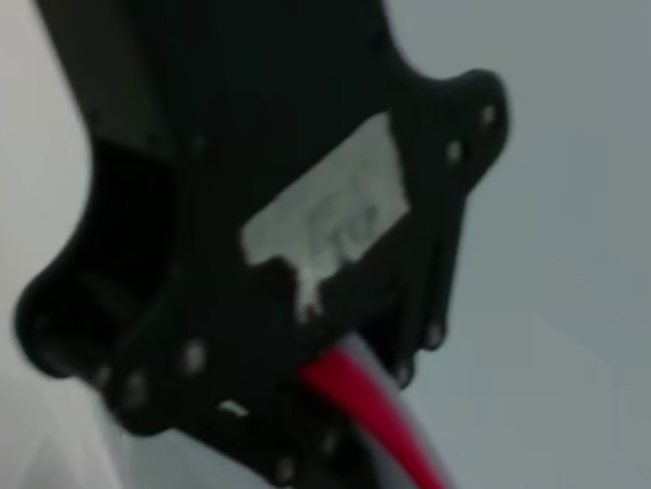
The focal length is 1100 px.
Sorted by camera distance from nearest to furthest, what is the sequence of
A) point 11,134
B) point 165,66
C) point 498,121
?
point 165,66 < point 498,121 < point 11,134

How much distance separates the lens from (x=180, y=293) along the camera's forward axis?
0.17 metres

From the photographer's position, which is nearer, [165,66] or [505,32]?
[165,66]

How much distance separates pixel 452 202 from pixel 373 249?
0.02 metres

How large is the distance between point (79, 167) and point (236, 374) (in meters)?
0.26

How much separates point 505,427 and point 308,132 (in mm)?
286

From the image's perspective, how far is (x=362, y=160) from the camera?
18.7cm

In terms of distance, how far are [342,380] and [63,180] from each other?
0.24 meters

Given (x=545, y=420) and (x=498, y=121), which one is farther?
(x=545, y=420)

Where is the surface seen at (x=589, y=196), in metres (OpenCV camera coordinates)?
(0.106, -0.019, 0.445)

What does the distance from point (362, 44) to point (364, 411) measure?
0.234ft

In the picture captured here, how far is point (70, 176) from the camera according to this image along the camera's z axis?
424 millimetres

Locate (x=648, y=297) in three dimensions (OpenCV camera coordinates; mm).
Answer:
(121, 20, 420)

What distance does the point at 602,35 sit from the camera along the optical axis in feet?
1.52

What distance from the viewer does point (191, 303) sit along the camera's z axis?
0.575 feet

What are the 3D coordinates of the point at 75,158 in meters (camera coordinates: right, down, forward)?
(-0.097, -0.033, 0.427)

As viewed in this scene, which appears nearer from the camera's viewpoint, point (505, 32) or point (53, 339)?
point (53, 339)

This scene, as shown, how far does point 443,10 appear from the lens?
0.52 m

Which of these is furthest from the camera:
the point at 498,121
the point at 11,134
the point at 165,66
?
the point at 11,134

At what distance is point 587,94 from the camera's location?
0.46 metres

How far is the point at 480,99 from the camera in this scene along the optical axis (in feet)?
0.66

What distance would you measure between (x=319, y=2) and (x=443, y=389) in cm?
31.0

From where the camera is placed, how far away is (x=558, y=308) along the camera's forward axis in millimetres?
440
